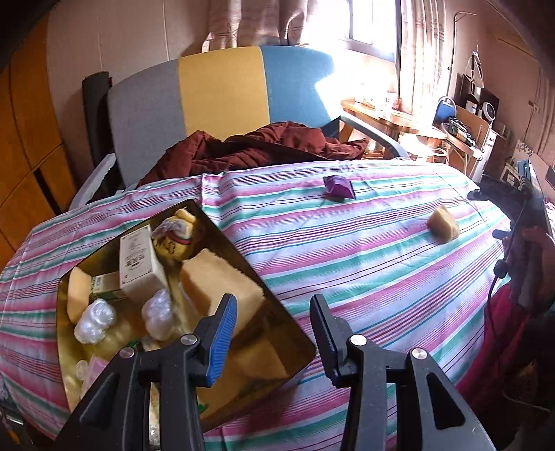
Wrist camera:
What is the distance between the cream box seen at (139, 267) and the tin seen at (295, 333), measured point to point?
A straight line from the cream box seen at (139, 267) to the tin seen at (295, 333) would be 19.1 centimeters long.

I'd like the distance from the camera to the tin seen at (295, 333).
As far as I can tell, the tin seen at (295, 333) is 18.4 centimeters from the camera.

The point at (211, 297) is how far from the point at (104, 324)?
Going straight from the point at (104, 324) to the point at (211, 297) covers 18.1 centimeters.

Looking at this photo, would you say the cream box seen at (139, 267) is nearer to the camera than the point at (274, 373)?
nope

